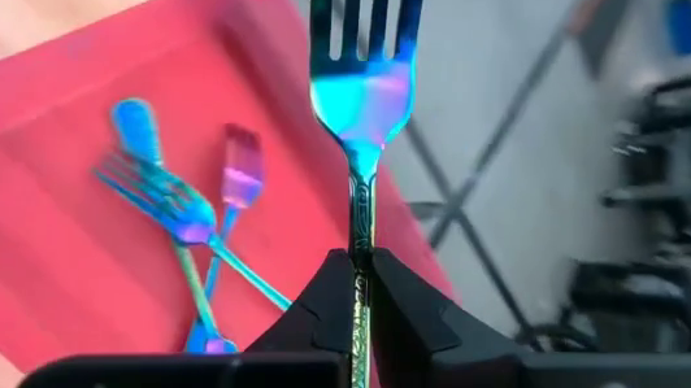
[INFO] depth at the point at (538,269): 222 centimeters
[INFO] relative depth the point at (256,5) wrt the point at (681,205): -275 centimeters
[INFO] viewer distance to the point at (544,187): 234 centimeters
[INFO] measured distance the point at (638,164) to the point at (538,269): 159 centimeters
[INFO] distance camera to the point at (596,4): 310 centimeters
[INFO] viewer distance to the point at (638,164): 315 centimeters
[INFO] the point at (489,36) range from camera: 209 centimeters
